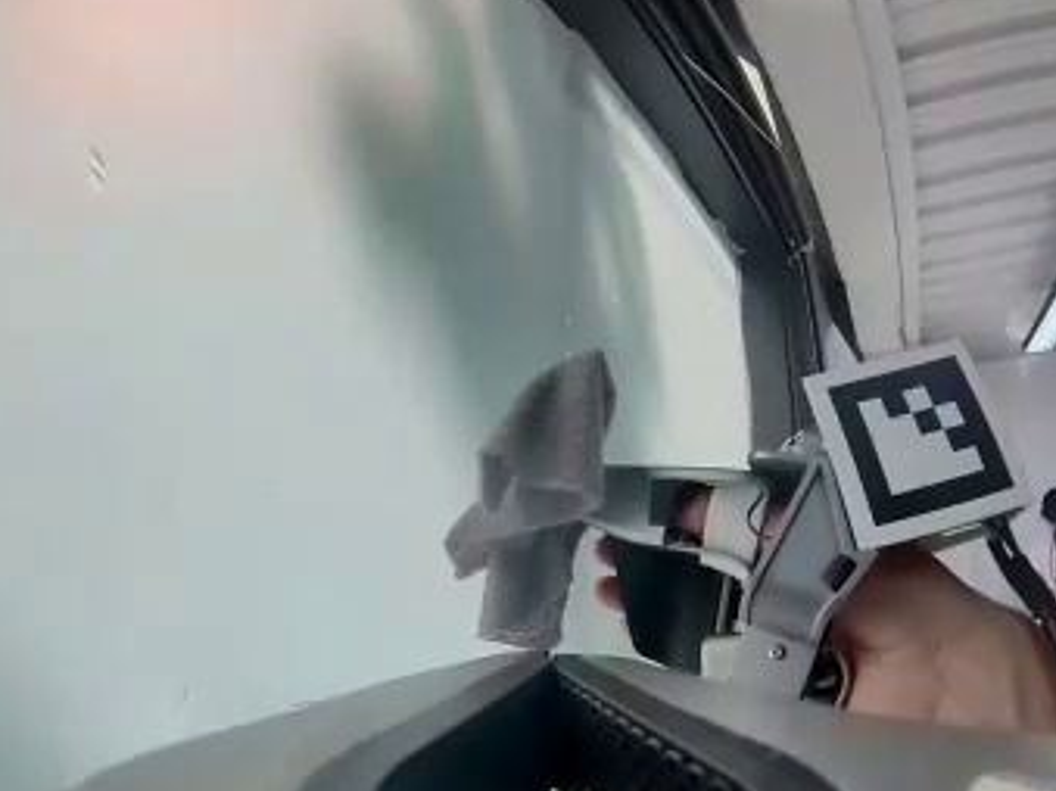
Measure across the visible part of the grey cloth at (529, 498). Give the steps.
Real span ≈ 12.9 cm
Opposite edges: (487, 639), (573, 356)
Span in the image = √((573 − 487)² + (639 − 356)²) = 296 px
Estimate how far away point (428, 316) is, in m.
0.20
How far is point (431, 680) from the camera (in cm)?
8.9
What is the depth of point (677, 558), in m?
0.19
